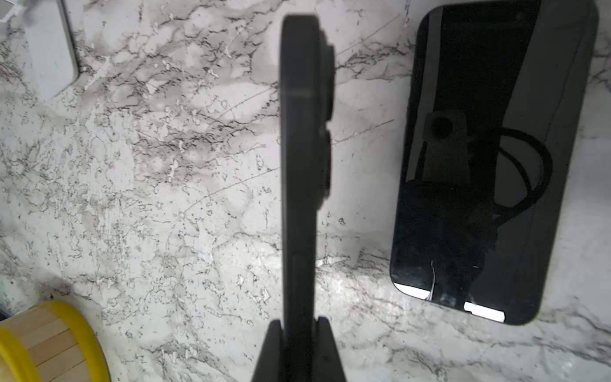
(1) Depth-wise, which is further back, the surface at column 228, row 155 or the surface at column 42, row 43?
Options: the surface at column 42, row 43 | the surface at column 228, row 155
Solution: the surface at column 42, row 43
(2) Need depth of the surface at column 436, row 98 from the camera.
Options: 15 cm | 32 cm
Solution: 15 cm
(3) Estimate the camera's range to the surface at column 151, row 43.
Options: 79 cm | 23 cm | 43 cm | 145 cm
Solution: 23 cm
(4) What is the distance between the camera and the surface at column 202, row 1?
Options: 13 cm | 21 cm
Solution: 21 cm
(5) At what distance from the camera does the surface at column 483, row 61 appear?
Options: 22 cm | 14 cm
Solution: 14 cm
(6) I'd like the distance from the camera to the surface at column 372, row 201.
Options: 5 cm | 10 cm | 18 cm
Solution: 18 cm
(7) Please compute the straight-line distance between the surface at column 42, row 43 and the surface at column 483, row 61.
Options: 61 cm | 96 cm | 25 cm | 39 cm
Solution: 39 cm
